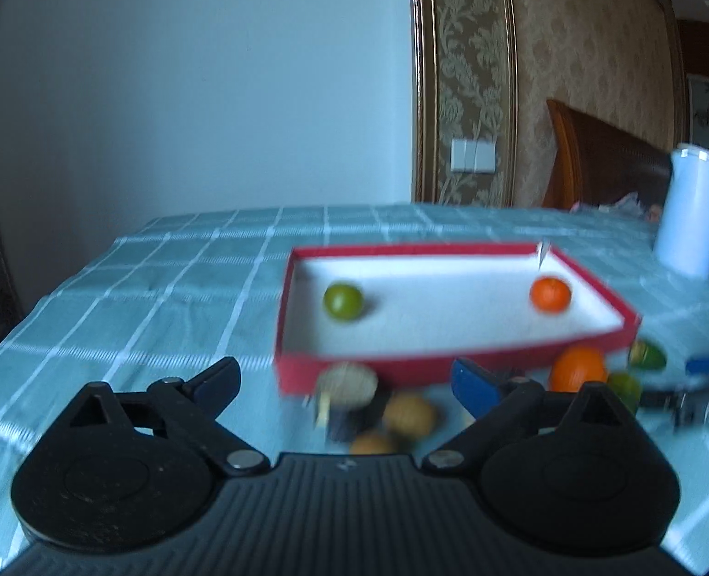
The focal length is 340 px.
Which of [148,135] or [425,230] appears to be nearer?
[425,230]

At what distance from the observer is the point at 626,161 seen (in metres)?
1.21

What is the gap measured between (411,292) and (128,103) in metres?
0.80

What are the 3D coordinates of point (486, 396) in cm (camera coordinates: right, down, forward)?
(4.6, 3.8, 11.0)

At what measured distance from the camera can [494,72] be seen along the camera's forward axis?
0.83 m

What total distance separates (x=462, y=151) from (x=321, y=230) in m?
0.60

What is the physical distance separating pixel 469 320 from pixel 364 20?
0.85 meters

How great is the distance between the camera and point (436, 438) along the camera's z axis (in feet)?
0.60

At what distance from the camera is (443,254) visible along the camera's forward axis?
0.38 metres

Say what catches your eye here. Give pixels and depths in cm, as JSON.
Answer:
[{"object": "red tray", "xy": [425, 368], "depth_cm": 20.5}]

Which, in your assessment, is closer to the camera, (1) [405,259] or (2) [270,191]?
(1) [405,259]

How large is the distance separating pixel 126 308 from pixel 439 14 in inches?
39.04

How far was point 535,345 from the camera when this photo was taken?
0.21 m

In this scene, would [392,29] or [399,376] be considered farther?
[392,29]

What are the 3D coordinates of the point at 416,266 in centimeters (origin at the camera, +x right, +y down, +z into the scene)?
(6.8, -2.3, 37.4)

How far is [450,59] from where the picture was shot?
2.525ft

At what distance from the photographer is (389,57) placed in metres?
0.78

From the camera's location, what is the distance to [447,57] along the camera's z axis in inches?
30.04
